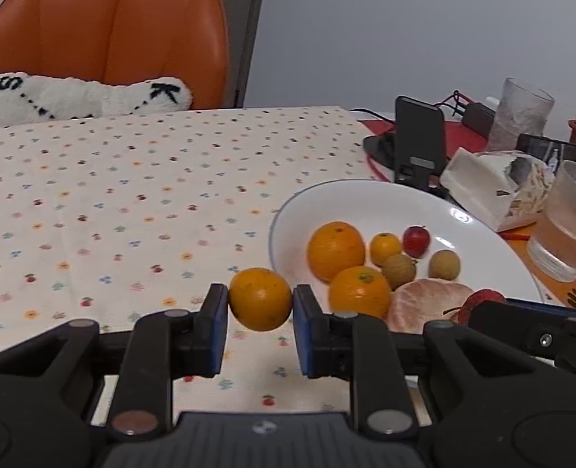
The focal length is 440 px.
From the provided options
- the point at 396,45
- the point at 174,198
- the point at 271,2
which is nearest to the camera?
the point at 174,198

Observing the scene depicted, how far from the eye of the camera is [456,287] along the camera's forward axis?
0.294 meters

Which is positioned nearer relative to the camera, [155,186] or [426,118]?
[155,186]

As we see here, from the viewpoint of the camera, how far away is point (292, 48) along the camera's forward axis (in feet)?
4.895

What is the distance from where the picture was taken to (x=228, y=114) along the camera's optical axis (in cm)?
51.1

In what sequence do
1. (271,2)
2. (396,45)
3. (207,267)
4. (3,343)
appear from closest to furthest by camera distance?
1. (3,343)
2. (207,267)
3. (396,45)
4. (271,2)

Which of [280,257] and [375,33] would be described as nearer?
[280,257]

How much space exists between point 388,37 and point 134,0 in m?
0.724

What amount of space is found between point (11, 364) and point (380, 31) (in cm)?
124.7

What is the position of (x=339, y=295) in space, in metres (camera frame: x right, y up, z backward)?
(0.031, -0.037, -0.260)

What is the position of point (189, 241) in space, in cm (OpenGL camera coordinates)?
(-7.2, -0.6, -31.6)

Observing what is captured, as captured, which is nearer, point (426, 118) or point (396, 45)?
point (426, 118)

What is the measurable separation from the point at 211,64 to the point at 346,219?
1.382ft

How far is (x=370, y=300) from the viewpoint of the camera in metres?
0.256

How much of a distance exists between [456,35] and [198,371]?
1.042 metres

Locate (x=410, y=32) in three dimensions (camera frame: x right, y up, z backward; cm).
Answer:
(33.1, 52.1, -102.5)

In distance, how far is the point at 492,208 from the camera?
1.293 ft

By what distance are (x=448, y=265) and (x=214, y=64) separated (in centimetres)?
49.3

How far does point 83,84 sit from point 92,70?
8.3cm

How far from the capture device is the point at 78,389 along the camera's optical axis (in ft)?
0.244

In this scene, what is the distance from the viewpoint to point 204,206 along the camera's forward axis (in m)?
0.348

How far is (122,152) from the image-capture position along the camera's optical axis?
1.292 ft

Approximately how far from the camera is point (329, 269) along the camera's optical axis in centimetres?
28.5
